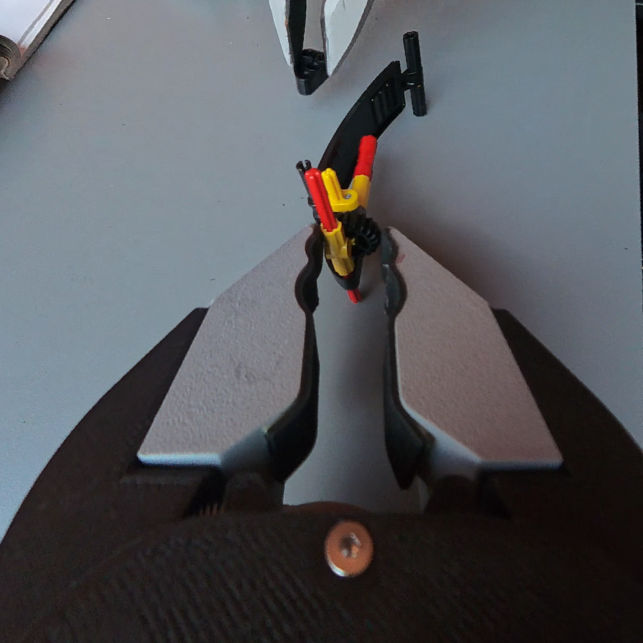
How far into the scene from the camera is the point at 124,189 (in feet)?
0.625

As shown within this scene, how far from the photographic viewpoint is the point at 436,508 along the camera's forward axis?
6.0 centimetres

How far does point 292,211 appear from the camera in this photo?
0.605 feet

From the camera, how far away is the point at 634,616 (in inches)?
1.85

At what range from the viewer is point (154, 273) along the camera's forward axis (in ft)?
0.585

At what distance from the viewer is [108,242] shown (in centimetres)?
18.3

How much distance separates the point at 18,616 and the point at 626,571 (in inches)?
2.94

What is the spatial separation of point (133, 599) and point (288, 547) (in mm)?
18

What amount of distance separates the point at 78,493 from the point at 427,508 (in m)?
0.051

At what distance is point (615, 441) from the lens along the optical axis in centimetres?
6.6

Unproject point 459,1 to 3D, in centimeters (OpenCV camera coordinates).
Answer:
(8.7, -20.3, 22.0)

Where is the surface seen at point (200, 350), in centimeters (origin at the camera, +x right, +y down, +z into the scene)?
(-2.5, 0.5, 8.7)

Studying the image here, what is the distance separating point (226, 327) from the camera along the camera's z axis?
9.2cm

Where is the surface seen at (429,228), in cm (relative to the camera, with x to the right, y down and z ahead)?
(5.1, -4.5, 17.9)

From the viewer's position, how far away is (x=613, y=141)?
0.616 ft
